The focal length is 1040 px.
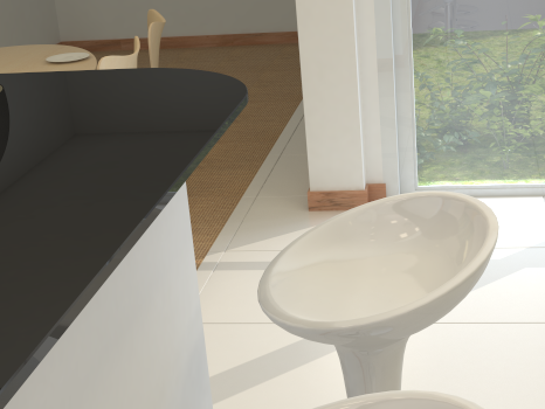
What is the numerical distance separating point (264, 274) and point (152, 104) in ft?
1.28

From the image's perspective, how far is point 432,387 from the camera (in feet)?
10.7

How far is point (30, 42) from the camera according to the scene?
28.6 ft

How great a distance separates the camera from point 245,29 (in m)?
8.98

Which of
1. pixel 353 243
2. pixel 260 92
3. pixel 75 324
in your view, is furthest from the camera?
pixel 260 92

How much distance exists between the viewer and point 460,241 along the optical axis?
191 cm

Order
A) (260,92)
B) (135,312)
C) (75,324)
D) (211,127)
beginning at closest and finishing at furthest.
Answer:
(75,324), (135,312), (211,127), (260,92)

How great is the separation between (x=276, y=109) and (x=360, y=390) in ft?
16.4

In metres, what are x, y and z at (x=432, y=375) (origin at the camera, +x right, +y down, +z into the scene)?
(0.52, 0.56, 3.34)

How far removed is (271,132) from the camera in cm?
629

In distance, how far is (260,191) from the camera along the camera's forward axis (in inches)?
207

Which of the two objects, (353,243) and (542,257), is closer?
(353,243)

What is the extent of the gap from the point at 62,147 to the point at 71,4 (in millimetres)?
7735

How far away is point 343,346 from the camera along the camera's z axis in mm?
1863

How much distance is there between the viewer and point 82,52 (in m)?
5.29

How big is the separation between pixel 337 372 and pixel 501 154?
5.97ft

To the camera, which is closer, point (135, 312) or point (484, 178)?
point (135, 312)

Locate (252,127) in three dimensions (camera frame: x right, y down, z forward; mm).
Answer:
(-125, -474, 6430)

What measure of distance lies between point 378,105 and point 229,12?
442 cm

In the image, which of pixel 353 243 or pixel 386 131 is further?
pixel 386 131

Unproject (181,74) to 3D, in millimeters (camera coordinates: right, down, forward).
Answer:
(-194, -281, 2247)

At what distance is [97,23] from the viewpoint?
30.2 feet

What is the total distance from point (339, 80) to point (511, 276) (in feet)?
4.09
